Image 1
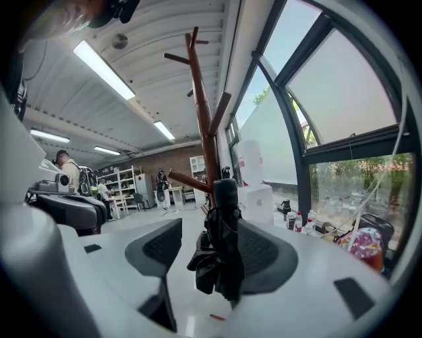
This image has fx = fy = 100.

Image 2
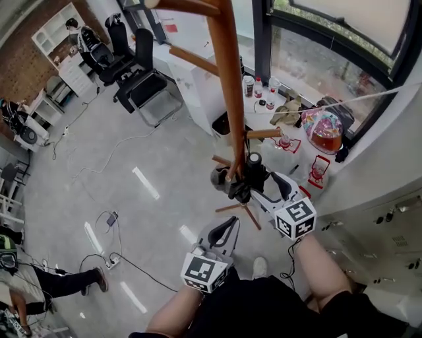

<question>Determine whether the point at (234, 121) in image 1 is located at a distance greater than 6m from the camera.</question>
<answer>No.</answer>
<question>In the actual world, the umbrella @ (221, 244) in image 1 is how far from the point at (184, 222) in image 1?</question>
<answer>Around 2.41m.</answer>
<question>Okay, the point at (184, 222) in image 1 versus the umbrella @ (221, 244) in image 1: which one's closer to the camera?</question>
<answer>The umbrella @ (221, 244) in image 1, by the look of it.</answer>
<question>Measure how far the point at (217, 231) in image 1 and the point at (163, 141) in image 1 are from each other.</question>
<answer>4.57m or so.</answer>
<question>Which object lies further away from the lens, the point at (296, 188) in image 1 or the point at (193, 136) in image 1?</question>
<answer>The more distant is the point at (193, 136) in image 1.</answer>
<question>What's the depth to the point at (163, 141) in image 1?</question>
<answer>Roughly 4.00m from the viewpoint.</answer>
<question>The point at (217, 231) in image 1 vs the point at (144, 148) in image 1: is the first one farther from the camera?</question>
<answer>No.</answer>
